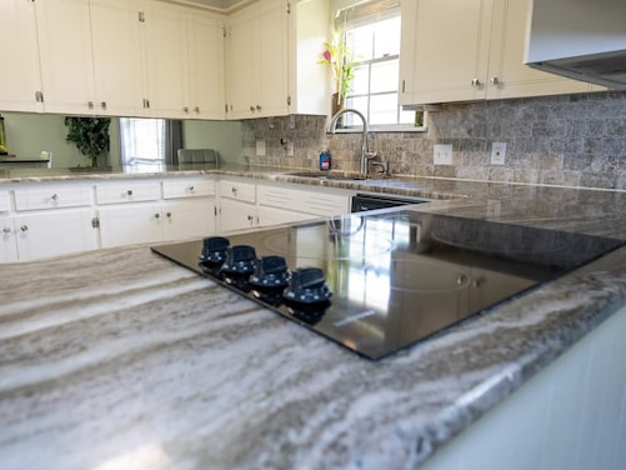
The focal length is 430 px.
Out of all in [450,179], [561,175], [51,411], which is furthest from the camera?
[450,179]

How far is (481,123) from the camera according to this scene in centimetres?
234

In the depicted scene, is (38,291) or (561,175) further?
(561,175)

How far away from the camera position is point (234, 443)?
30 centimetres

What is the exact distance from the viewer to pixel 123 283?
63 cm

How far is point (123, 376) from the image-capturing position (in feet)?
1.24

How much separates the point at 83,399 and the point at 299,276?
0.27 m

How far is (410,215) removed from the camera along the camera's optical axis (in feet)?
4.09

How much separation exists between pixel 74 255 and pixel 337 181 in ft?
5.67

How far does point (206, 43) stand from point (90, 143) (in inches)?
121

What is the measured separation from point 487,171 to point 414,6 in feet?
3.17

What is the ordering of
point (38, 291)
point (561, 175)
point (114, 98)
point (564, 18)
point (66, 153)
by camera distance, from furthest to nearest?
point (66, 153), point (114, 98), point (561, 175), point (564, 18), point (38, 291)

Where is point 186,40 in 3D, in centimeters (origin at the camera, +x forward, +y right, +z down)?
(358, -108, -166)

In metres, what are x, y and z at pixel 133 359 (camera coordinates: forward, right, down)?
(0.41, -0.17, 0.12)

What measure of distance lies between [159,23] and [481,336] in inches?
148

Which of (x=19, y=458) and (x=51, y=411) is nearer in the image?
(x=19, y=458)

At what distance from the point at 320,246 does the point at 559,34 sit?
1011 millimetres

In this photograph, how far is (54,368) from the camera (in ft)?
1.29

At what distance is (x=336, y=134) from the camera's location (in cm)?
323

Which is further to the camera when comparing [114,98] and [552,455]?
[114,98]

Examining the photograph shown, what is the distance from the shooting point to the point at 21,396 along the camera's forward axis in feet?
1.14

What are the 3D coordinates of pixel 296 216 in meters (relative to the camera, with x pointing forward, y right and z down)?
(2.76, -0.11, -0.12)

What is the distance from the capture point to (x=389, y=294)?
0.58 meters
